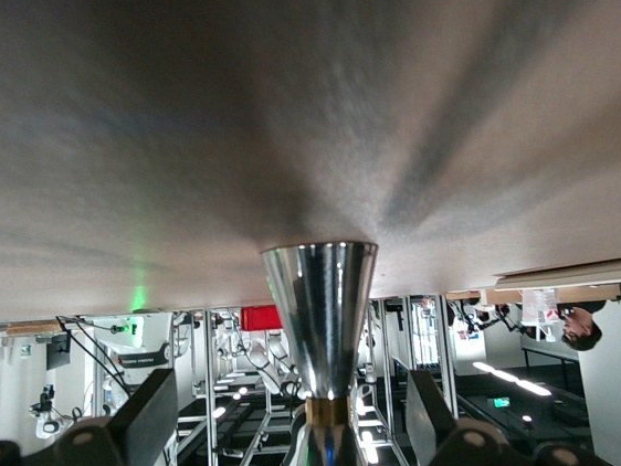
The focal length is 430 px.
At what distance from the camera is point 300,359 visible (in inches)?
5.48

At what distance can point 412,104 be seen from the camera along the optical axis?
0.043 meters

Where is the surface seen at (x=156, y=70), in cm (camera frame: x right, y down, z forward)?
(-1.3, -1.3, 3.5)

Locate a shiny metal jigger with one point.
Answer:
(320, 309)

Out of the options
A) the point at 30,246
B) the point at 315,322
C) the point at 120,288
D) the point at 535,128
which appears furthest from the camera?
the point at 120,288

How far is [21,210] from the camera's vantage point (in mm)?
73

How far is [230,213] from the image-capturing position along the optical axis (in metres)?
0.086

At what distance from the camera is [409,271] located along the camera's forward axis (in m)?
0.301

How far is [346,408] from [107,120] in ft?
0.392

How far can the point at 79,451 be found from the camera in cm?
10.3

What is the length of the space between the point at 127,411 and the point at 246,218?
7.3cm

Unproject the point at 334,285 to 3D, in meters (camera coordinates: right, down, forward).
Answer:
(0.007, 0.016, 0.133)

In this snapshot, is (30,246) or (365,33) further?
(30,246)

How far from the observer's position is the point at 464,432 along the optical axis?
109mm

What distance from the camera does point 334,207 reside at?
3.36 inches

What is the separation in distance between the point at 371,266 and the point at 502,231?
0.043 metres

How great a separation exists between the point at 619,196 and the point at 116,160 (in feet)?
0.329

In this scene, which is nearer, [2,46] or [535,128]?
[2,46]
